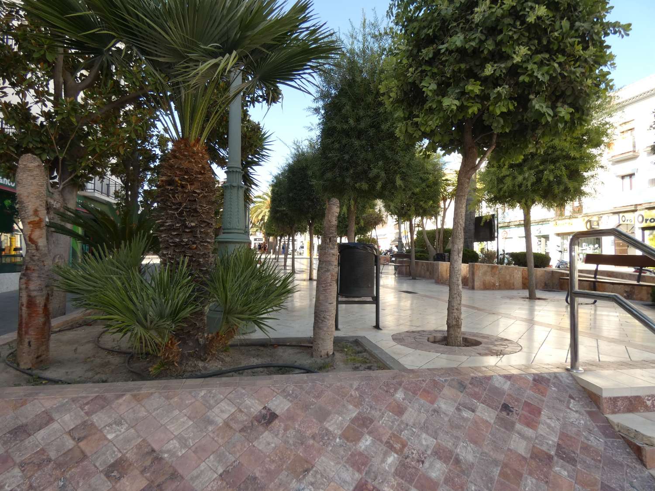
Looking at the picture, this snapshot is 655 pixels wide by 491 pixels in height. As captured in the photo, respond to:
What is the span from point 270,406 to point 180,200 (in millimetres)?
1686

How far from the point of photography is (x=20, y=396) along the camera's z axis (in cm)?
219

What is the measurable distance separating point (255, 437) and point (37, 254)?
2321 mm

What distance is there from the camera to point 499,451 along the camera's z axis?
2.21 m

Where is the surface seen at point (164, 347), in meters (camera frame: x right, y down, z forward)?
(-1.17, 0.73, 2.76)

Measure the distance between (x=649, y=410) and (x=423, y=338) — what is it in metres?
2.38

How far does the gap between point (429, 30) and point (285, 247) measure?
19574 mm

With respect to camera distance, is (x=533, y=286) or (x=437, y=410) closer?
(x=437, y=410)

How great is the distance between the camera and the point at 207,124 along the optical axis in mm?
3258

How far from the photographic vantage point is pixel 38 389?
2.31 m

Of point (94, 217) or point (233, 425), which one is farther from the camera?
point (94, 217)

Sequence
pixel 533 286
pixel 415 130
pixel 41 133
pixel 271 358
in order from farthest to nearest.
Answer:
pixel 533 286
pixel 41 133
pixel 415 130
pixel 271 358

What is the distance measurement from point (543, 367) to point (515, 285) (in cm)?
973

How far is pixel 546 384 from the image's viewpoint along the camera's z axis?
2.76 meters

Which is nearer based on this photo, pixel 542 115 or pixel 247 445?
pixel 247 445

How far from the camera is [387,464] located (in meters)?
2.07

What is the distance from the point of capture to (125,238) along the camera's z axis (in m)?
4.49

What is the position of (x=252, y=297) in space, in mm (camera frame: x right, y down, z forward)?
(-580, 399, 2980)

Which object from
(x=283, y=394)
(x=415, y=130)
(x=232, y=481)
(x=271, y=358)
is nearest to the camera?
(x=232, y=481)

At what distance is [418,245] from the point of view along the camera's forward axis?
2803cm

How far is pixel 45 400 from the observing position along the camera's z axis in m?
2.17

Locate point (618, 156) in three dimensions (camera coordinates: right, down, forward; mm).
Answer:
(18899, -5765, 25016)

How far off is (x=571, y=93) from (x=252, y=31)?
3.06 meters
